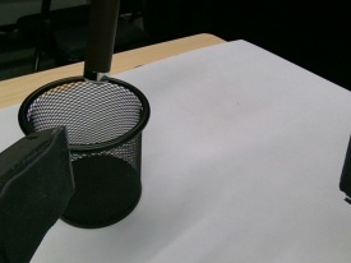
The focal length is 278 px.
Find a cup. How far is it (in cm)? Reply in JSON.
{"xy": [84, 151], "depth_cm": 17.1}
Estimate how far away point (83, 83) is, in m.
0.230
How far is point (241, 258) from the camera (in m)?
0.234
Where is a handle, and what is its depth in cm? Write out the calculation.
Pixel: (100, 27)
Opposite edges: (88, 29), (115, 32)
Size in pixels = sqrt((115 - 88)^2 + (32 - 29)^2) = 27 px
Real size: about 1.8 cm
Distance = focal length * real size / size in pixels = 278 * 1.8 / 27 = 18.5 cm
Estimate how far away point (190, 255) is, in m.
0.230
